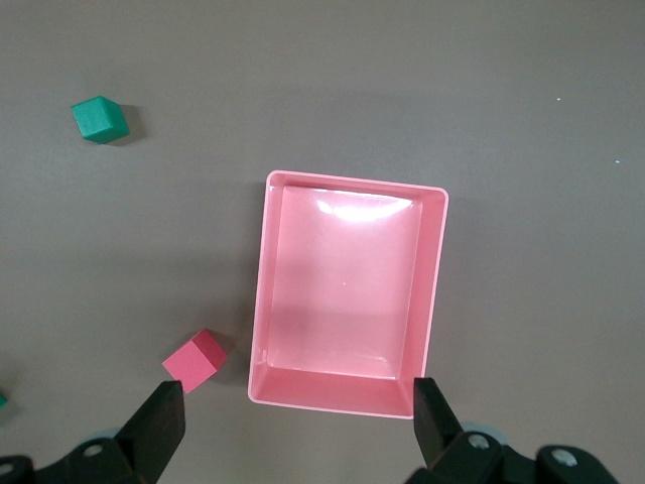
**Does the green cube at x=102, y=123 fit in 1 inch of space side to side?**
no

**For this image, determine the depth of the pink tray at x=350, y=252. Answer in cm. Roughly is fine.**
61 centimeters

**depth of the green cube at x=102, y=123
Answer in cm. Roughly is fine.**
56 centimeters

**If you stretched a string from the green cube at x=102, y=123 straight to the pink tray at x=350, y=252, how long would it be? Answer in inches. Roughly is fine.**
16 inches

